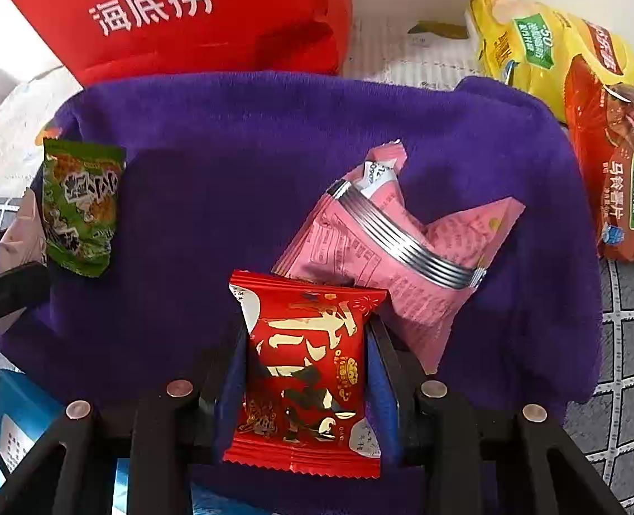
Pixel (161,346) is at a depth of 0.162 meters.
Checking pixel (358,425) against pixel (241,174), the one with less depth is pixel (358,425).
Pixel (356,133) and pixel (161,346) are 0.157 meters apart.
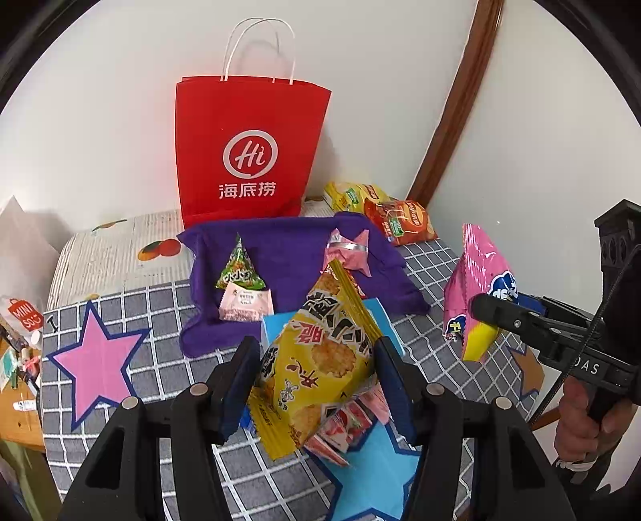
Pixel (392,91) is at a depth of 0.444 meters.
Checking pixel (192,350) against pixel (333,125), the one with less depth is pixel (192,350).
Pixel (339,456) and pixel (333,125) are 0.586 meters apart.
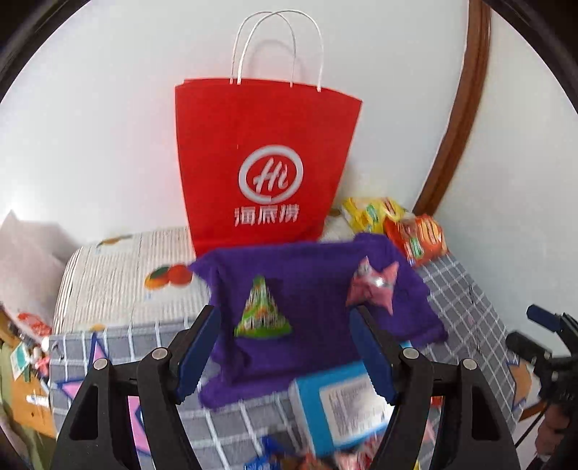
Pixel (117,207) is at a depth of 0.321 meters.
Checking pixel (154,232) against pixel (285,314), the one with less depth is pixel (285,314).
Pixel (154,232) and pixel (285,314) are 0.296 meters apart.
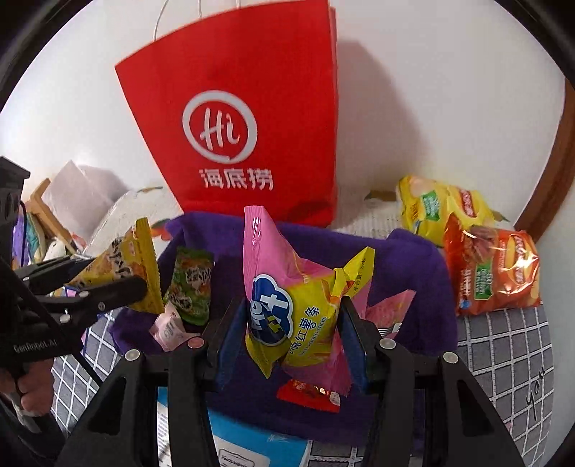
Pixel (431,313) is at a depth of 0.184 meters.
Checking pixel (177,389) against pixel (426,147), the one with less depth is pixel (177,389).
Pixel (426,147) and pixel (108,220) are 0.640 meters apart.
